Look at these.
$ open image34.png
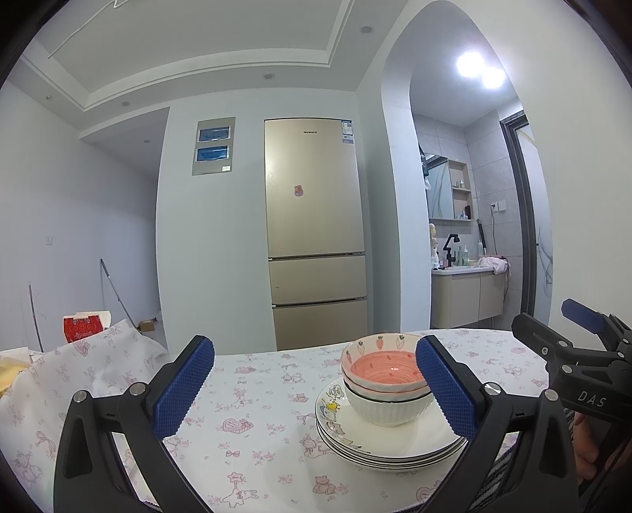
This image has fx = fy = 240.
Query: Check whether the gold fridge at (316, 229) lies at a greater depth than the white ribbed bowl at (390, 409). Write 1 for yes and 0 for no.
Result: 1
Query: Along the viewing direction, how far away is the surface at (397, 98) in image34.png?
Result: approximately 4.6 ft
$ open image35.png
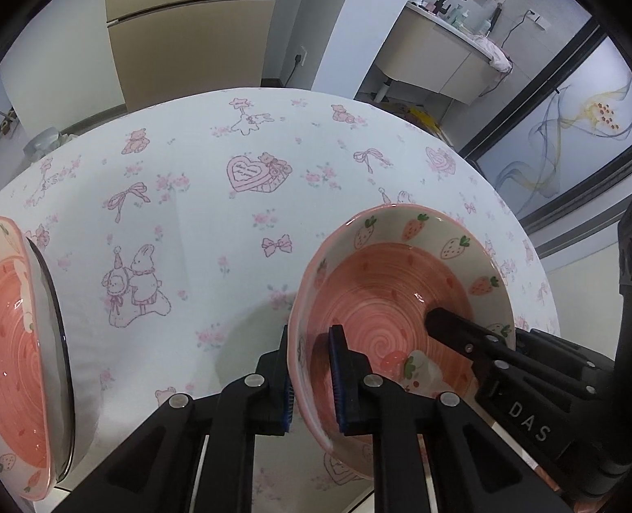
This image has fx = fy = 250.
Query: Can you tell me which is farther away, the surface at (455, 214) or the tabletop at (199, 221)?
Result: the surface at (455, 214)
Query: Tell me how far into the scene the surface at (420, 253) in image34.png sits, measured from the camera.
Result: approximately 4.8 ft
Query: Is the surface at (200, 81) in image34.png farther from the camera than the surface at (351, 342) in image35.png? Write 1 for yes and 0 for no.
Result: 1
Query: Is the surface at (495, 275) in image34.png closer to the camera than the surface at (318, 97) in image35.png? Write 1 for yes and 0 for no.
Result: 0
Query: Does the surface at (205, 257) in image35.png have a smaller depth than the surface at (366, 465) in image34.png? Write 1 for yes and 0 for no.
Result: 1
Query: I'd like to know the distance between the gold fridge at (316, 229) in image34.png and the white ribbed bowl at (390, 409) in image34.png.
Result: approximately 3.7 ft
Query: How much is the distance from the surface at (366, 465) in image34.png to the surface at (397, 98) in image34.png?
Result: approximately 6.4 ft
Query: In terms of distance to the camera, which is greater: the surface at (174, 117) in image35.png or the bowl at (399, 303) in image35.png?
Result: the surface at (174, 117) in image35.png
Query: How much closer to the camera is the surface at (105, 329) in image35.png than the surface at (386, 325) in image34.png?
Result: 5.1 ft
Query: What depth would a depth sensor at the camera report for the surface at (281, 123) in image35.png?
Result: approximately 0.6 ft
